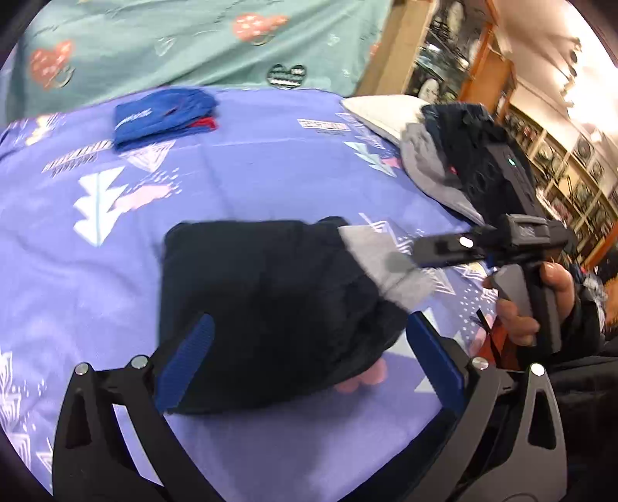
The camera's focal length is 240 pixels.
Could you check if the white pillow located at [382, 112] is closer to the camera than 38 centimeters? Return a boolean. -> False
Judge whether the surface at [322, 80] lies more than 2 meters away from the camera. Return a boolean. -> False
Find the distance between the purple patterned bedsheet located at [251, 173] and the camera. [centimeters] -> About 37.9 centimeters
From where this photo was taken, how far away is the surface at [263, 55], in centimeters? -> About 54.2 centimeters
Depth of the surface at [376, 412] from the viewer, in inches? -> About 6.3 inches
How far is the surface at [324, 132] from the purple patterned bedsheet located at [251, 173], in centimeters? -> About 31.0 centimeters
